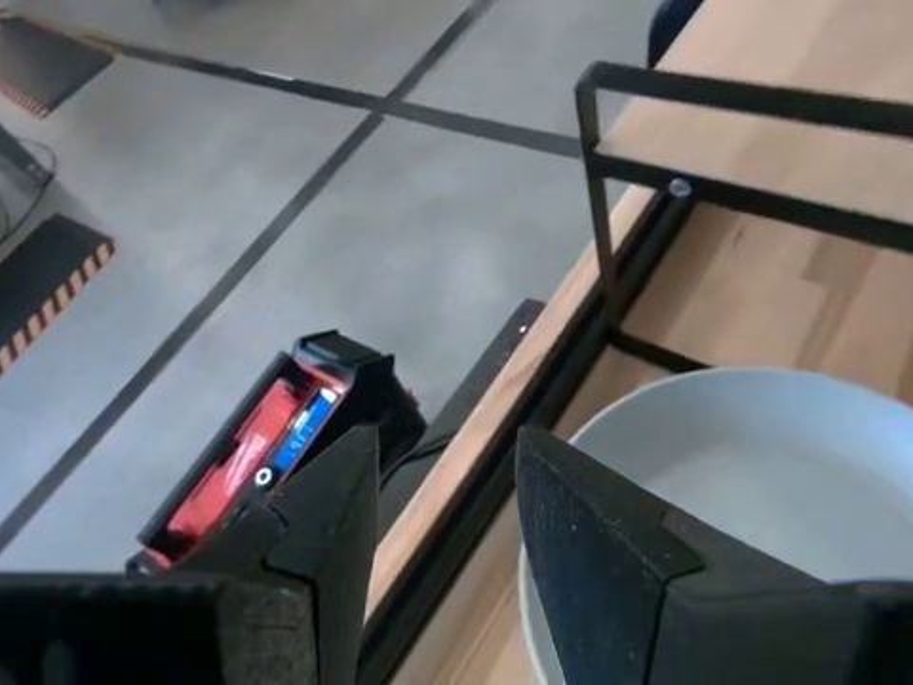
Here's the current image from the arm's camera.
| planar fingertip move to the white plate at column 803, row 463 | 0.173 metres to the right and 0.089 metres down |
